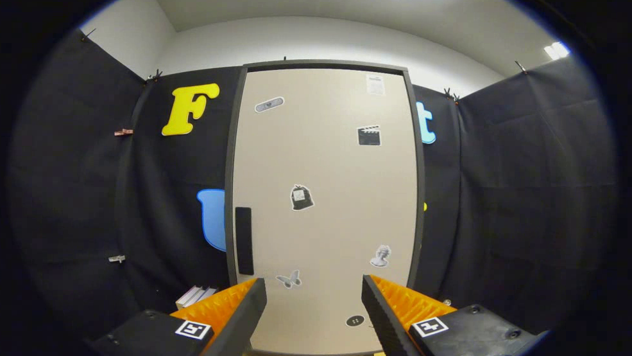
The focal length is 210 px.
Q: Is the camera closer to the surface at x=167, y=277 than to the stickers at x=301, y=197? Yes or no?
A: No
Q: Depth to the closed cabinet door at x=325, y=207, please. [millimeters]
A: About 366 mm
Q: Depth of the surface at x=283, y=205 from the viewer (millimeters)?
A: About 366 mm
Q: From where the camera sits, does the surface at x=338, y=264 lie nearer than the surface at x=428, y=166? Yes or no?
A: Yes
